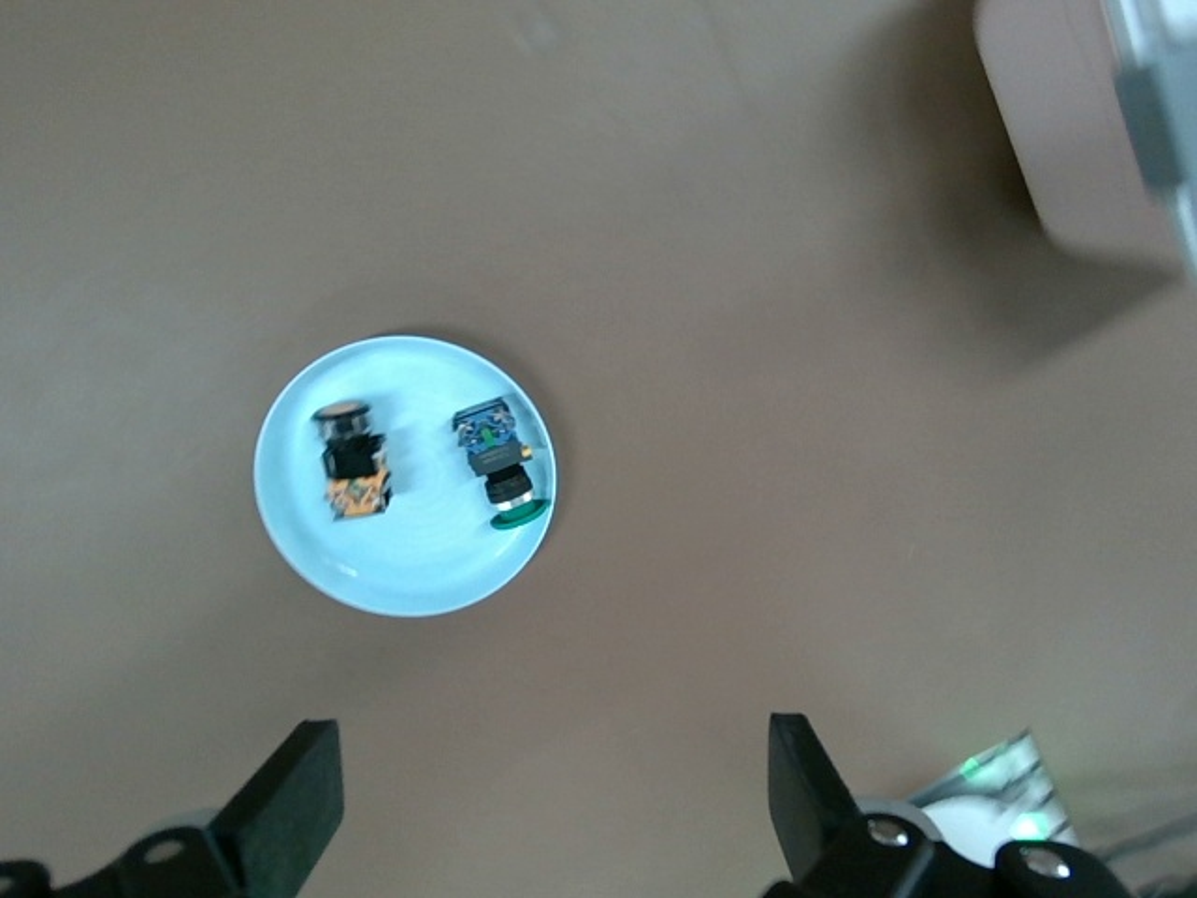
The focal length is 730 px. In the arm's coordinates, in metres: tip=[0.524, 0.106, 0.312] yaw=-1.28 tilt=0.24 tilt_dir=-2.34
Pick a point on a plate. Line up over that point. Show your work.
Plate: pixel (421, 556)
Where the gripper would land: (528, 416)
Offset right in the picture ~ -0.076 m
Offset up in the picture ~ -0.096 m
Picture right, in the arm's axes = (cos(yaw), sin(yaw)) = (cos(-1.28), sin(-1.28)) = (0.287, -0.958)
Picture up, in the arm's axes = (-sin(yaw), cos(yaw)) = (0.958, 0.287)
Move = offset right * picture right + offset up * picture up = -0.076 * (0.287, -0.958) + (-0.096) * (0.958, 0.287) = (-0.114, 0.045) m
New position = tip + move = (0.524, 0.106) + (-0.114, 0.045) = (0.410, 0.151) m
Length of the move = sqrt((-0.114)**2 + 0.045**2) = 0.123 m
Lined up before the move (within 0.02 m)? 0.123 >= 0.02, so no
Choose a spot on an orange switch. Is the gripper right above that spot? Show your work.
Orange switch: pixel (350, 461)
Where the gripper would land: (528, 416)
Offset right in the picture ~ -0.108 m
Offset up in the picture ~ -0.019 m
Picture right, in the arm's axes = (cos(yaw), sin(yaw)) = (cos(-1.28), sin(-1.28)) = (0.287, -0.958)
Picture up, in the arm's axes = (-sin(yaw), cos(yaw)) = (0.958, 0.287)
Move = offset right * picture right + offset up * picture up = -0.108 * (0.287, -0.958) + (-0.019) * (0.958, 0.287) = (-0.049, 0.098) m
New position = tip + move = (0.524, 0.106) + (-0.049, 0.098) = (0.475, 0.204) m
Length of the move = sqrt((-0.049)**2 + 0.098**2) = 0.110 m
Lined up (within 0.02 m)? 0.110 >= 0.02, so no
